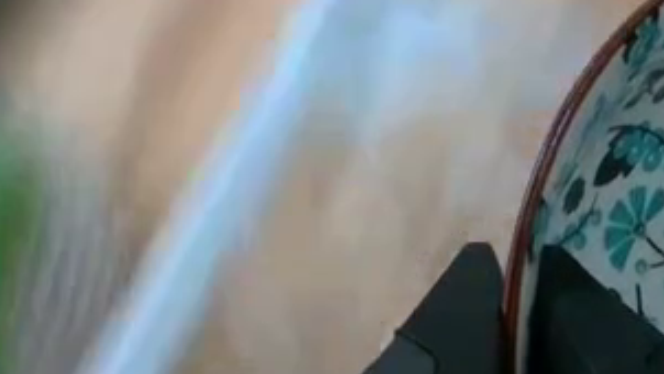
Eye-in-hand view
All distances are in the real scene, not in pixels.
The point at (629, 247) and the point at (594, 5) are 28 cm apart.
Relative to the camera, the point at (445, 194) sits at a depth of 35 cm.
Of the point at (629, 247) and the point at (333, 179), the one farther from the camera is the point at (333, 179).
Of the point at (627, 130) and the point at (594, 5), the lower depth value goes to the point at (627, 130).
The distance of the point at (445, 194) from the point at (333, 179) is about 6 cm.
